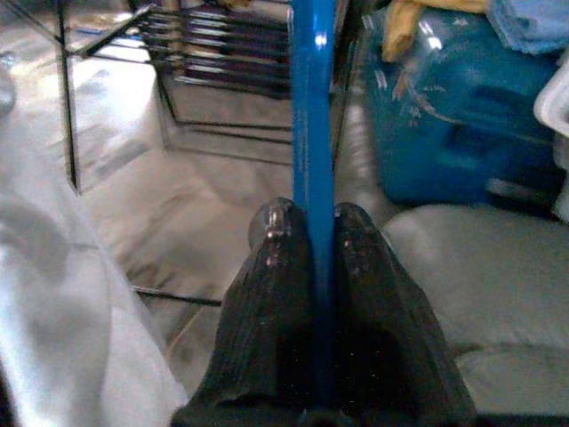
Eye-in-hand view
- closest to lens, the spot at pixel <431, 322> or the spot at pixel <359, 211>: The spot at pixel <431, 322>.
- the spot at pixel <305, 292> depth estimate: 6 cm.
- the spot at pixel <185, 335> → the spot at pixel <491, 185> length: 71 cm.
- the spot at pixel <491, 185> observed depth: 48 cm.
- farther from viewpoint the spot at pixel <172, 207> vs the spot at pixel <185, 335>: The spot at pixel <172, 207>.
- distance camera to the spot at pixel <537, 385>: 27 cm.
